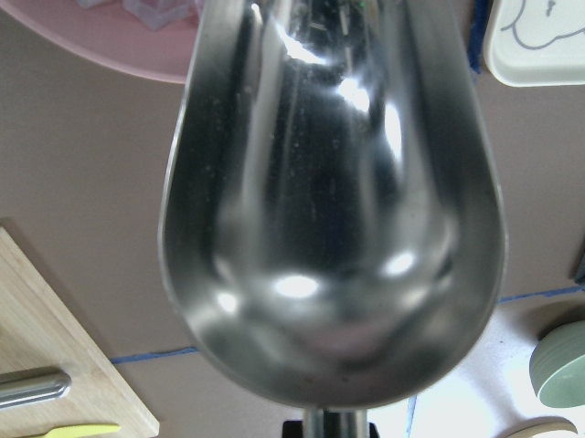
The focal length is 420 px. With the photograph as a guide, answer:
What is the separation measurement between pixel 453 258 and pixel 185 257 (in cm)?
9.2

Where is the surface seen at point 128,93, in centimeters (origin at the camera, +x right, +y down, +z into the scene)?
(-10.6, -8.0, 27.2)

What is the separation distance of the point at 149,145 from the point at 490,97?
0.809 ft

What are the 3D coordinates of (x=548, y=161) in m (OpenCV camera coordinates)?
(0.211, -0.047, 0.349)

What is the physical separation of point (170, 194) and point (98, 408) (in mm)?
426

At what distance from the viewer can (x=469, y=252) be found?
0.466ft

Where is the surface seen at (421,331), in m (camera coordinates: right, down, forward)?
(0.043, 0.038, 0.141)

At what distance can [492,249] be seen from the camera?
14.0 centimetres

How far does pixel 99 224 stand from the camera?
332mm

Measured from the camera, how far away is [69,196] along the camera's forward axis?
0.313 metres

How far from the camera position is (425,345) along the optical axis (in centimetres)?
13.5

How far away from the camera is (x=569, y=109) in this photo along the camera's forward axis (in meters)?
0.321

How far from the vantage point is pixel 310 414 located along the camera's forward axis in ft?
0.372

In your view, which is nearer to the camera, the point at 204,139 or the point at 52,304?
the point at 204,139

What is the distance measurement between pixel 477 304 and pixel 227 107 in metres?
0.109

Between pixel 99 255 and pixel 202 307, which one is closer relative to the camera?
pixel 202 307

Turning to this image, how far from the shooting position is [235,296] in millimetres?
149

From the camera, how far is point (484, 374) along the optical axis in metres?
0.554

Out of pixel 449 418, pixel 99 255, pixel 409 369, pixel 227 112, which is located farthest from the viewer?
pixel 449 418

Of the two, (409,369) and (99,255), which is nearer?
(409,369)

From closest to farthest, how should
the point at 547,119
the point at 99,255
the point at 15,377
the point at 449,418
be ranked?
1. the point at 547,119
2. the point at 99,255
3. the point at 15,377
4. the point at 449,418

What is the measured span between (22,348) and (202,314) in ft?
1.126

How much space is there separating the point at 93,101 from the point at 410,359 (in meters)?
0.248
